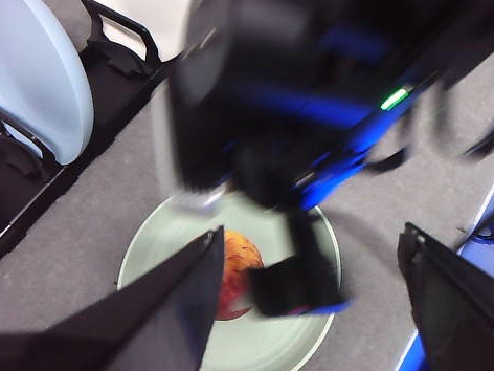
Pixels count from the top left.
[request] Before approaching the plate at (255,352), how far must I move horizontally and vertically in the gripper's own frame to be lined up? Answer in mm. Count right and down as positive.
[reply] -49, 237
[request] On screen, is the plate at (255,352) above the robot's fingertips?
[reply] no
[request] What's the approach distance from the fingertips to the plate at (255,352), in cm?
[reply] 20.4
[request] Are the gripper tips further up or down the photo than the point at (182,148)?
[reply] down
